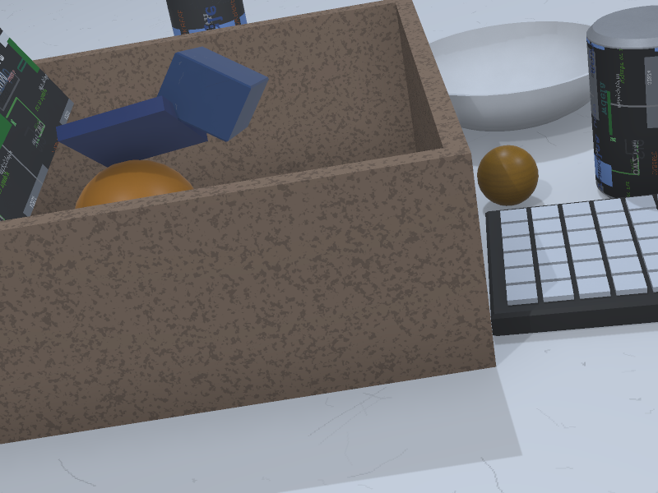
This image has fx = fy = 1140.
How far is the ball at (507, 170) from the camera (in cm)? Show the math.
Actual size ~ 3.9 cm
Opposite edges: (507, 145), (507, 205)
Apparent size = 205 - 145 = 60 px
Depth = focal length * actual size / apparent size = 1140 * 3.9 / 60 = 74.1 cm
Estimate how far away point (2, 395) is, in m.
0.584
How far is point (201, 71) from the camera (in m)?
0.652
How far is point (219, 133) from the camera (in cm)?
65.9
